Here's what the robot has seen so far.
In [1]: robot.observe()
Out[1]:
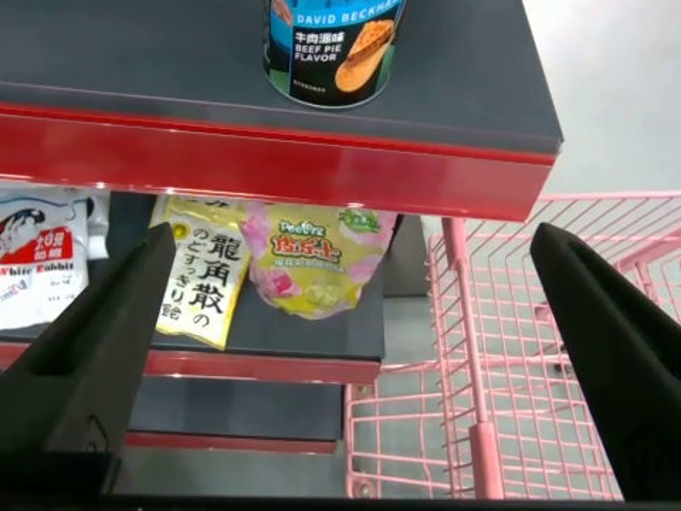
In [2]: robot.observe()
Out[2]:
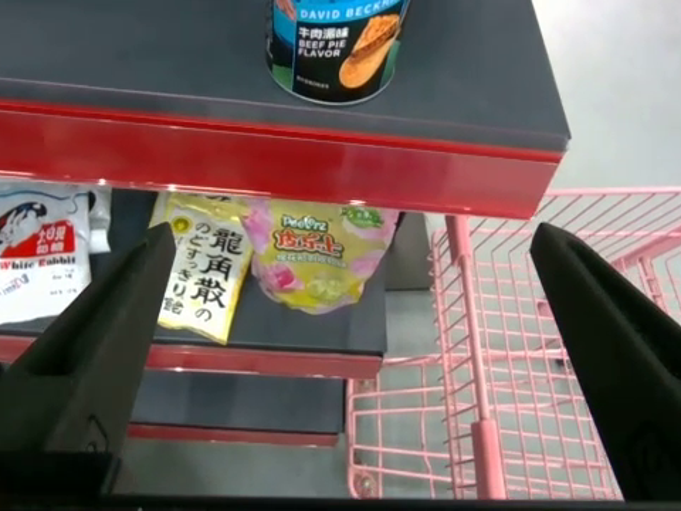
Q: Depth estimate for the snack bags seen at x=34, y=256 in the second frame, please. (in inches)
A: About 22.1 inches from the camera.
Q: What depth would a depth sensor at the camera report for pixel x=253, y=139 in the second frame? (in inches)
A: 8.8 inches, roughly.
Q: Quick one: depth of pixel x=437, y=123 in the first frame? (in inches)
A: It's about 9.1 inches away.
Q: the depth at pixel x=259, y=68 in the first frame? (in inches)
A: Estimated at 9.3 inches.
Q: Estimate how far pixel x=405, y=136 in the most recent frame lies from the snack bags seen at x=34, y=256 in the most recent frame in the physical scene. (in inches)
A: Estimated: 20.9 inches.
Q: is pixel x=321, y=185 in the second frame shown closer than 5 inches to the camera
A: no
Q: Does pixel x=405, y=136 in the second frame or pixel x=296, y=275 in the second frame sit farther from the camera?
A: My answer is pixel x=296, y=275 in the second frame.
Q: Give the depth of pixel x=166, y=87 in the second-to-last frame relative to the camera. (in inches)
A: Approximately 8.6 inches.
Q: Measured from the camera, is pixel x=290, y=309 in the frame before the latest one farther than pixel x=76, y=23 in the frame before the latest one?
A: yes
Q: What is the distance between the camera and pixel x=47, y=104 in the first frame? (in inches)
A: I'd say 8.3 inches.
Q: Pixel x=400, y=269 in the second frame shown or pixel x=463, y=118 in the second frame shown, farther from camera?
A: Pixel x=400, y=269 in the second frame shown is further away.
